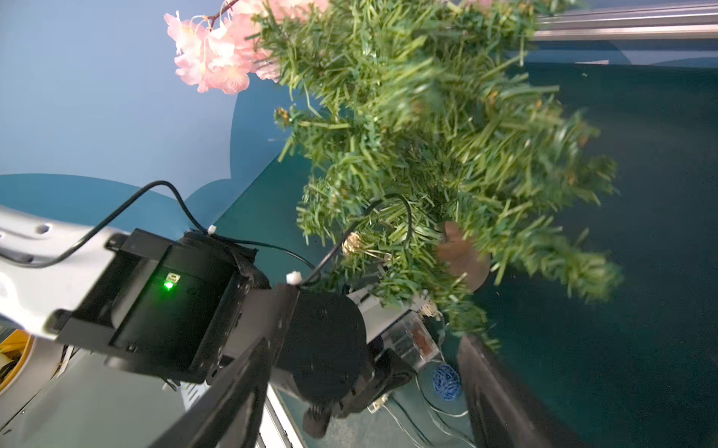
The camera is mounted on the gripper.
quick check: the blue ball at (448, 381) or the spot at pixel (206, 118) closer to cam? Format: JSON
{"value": "blue ball at (448, 381)"}
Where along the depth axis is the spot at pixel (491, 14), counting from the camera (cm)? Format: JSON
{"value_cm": 12.9}
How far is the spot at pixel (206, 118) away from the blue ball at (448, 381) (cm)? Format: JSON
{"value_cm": 71.8}
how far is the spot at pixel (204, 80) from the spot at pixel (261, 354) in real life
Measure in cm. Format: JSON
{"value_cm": 29.3}
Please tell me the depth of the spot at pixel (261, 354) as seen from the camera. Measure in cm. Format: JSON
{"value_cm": 9.1}
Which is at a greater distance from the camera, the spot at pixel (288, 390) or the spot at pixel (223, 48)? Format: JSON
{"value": "spot at pixel (223, 48)"}
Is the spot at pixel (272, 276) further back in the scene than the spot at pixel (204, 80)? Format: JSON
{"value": true}
